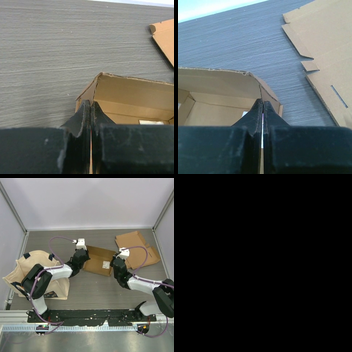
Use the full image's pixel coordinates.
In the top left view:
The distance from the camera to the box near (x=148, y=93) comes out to 17 centimeters.
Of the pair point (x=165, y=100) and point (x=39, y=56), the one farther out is point (x=39, y=56).
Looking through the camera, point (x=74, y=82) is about 28 centimeters away.
